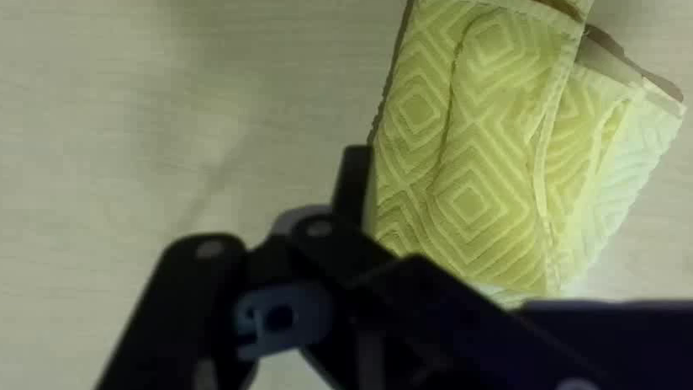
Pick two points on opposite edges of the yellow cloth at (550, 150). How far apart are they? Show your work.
Physical span: about 19.8 cm
Opposite edges: (392, 76), (638, 191)
Span in the image = sqrt((638 - 392)^2 + (191 - 76)^2) = 272 px
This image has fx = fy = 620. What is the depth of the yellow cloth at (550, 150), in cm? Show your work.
Depth = focal length * physical span / span in the image = 620 * 19.8 / 272 = 45.1 cm
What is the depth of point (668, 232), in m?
0.478
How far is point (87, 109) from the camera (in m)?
0.471
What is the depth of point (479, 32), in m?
0.411
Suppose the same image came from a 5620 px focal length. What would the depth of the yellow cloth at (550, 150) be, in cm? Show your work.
Depth = focal length * physical span / span in the image = 5620 * 19.8 / 272 = 409.1 cm
